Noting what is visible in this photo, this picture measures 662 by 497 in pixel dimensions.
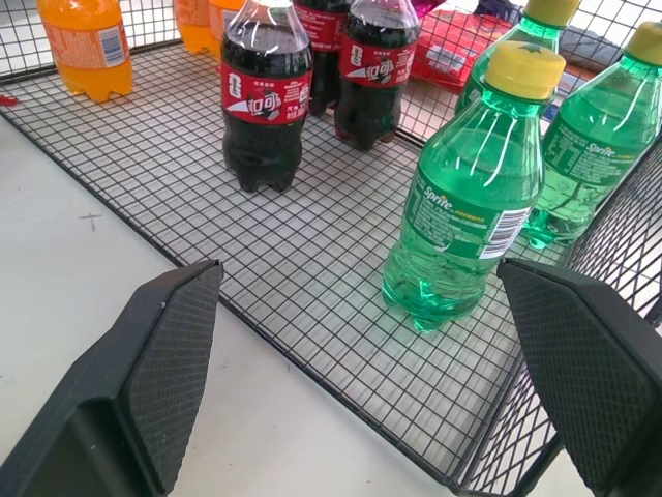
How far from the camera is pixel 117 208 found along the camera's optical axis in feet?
0.995

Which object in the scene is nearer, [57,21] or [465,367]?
[465,367]

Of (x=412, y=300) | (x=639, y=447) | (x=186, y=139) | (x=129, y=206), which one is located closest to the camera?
(x=639, y=447)

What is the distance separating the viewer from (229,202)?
328 mm

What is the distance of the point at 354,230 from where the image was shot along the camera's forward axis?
12.91 inches

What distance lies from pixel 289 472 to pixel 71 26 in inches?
14.60

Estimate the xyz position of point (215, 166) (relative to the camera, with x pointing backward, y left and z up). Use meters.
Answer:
(-0.357, 0.098, 0.070)

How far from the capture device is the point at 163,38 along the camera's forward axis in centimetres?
50.6

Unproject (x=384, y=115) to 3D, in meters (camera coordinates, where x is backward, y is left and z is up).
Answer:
(-0.365, -0.051, 0.117)

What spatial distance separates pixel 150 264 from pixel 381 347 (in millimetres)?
162

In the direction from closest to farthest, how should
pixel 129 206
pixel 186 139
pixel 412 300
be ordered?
pixel 412 300 → pixel 129 206 → pixel 186 139

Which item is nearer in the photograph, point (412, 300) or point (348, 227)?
point (412, 300)

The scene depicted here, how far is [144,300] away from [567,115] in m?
0.302

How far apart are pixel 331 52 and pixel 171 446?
14.27 inches

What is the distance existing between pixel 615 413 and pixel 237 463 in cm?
18.1

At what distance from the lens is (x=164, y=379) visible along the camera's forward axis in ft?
0.220

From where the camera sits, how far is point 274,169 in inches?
12.13

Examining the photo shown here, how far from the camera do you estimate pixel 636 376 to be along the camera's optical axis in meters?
0.059

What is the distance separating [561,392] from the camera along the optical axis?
0.076 meters

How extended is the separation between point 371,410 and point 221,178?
0.734 ft

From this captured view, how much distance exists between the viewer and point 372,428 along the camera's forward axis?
0.219m

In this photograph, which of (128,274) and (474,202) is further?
(128,274)

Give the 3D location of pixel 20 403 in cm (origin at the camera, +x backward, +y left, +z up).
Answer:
(-19.9, 15.3, -7.9)
